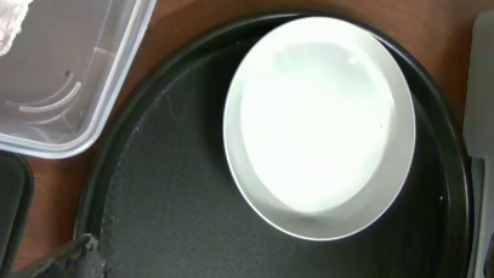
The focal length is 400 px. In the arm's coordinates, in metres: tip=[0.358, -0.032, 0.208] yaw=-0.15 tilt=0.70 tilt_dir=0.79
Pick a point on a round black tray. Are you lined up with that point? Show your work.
Round black tray: at (209, 272)
Where the gripper would land if lowered straight down: (165, 183)
Error right in the image ≈ 0.035 m
Error up in the image ≈ -0.067 m
Image right, in the arm's axes = (cos(yaw), sin(yaw)) = (cos(-0.15), sin(-0.15)) = (0.989, -0.149)
Image up, in the arm's axes = (-sin(yaw), cos(yaw)) = (0.149, 0.989)
Move = error right × image right + error up × image up = 0.035 × (0.989, -0.149) + (-0.067) × (0.149, 0.989) = (0.025, -0.071) m
Goal = tip + move = (0.358, -0.032) + (0.025, -0.071) = (0.383, -0.103) m
Length of the move = √(0.025² + (-0.071)²) = 0.075 m
Lined up (within 0.02 m)? 0.075 ≥ 0.02, so no
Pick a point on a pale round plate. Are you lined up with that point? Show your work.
Pale round plate: at (319, 122)
Where the gripper would land if lowered straight down: (165, 183)
Error right in the image ≈ 0.130 m
Error up in the image ≈ 0.052 m
Image right, in the arm's axes = (cos(yaw), sin(yaw)) = (cos(-0.15), sin(-0.15)) = (0.989, -0.149)
Image up, in the arm's axes = (-sin(yaw), cos(yaw)) = (0.149, 0.989)
Move = error right × image right + error up × image up = 0.130 × (0.989, -0.149) + 0.052 × (0.149, 0.989) = (0.136, 0.032) m
Goal = tip + move = (0.358, -0.032) + (0.136, 0.032) = (0.494, 0.000) m
Length of the move = √(0.136² + 0.032²) = 0.140 m
Lined up (within 0.02 m)? 0.140 ≥ 0.02, so no
